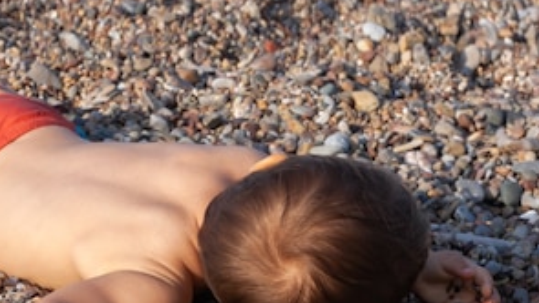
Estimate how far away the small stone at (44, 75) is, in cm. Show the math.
Endpoints: (29, 67), (62, 87)
Actual size: about 14.5 cm
Apparent size = sqrt((62 - 29)^2 + (87 - 67)^2) = 39 px
Focal length: about 1480 px
Distance = focal length * actual size / apparent size = 1480 * 14.5 / 39 = 550.3 cm
